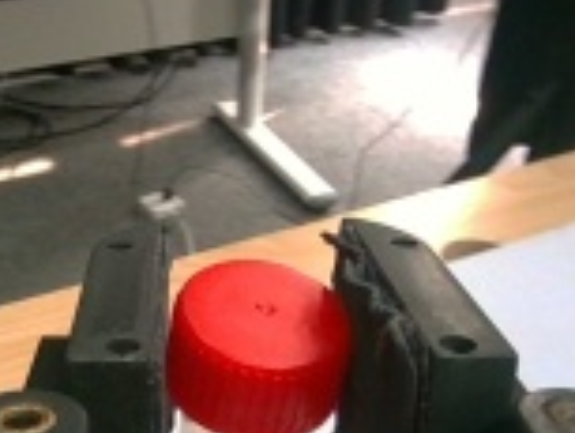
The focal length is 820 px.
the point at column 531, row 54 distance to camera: 5.2 ft.
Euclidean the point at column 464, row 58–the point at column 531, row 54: 3.0 ft.
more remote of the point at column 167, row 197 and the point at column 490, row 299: The point at column 167, row 197.
